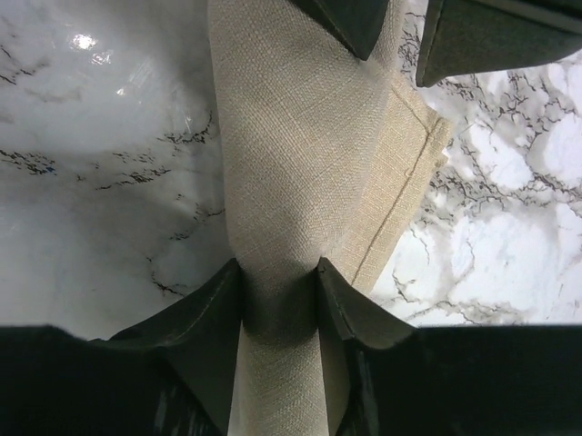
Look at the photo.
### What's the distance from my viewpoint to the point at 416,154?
18.4 cm

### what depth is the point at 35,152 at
11.1 cm

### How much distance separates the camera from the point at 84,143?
11.6 cm

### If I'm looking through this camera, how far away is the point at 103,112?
11.7 cm

